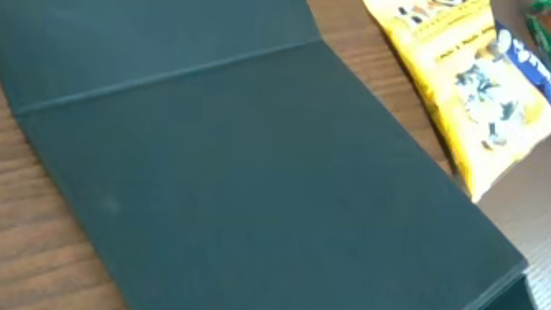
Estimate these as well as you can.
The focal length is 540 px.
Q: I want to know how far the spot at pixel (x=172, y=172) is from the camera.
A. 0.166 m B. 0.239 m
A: B
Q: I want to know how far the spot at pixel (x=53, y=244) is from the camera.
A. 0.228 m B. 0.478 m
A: A
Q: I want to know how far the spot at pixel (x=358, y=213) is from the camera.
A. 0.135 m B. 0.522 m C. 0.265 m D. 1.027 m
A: C
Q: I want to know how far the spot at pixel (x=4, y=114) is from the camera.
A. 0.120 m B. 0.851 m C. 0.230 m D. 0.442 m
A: C
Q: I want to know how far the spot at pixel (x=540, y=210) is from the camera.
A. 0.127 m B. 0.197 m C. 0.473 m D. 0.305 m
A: C
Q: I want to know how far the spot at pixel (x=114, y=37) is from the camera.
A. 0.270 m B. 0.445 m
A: A
